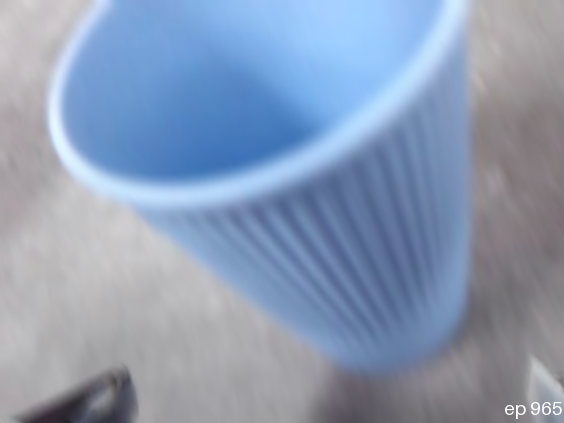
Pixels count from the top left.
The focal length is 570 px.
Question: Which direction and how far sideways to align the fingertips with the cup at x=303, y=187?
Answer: Left: 0.5 cm

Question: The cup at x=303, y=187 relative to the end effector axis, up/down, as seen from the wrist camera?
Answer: Up: 5.5 cm

